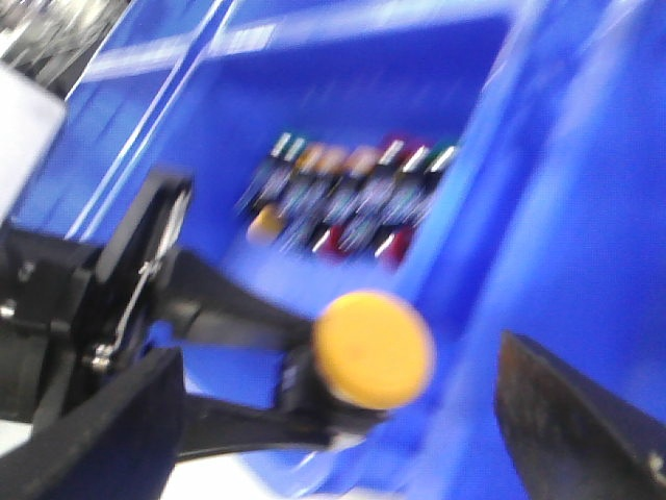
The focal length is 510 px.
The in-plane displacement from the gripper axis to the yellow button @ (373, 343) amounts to 1.2 cm to the right and 2.2 cm down.
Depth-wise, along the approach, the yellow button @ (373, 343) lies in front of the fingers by 5.0 cm.
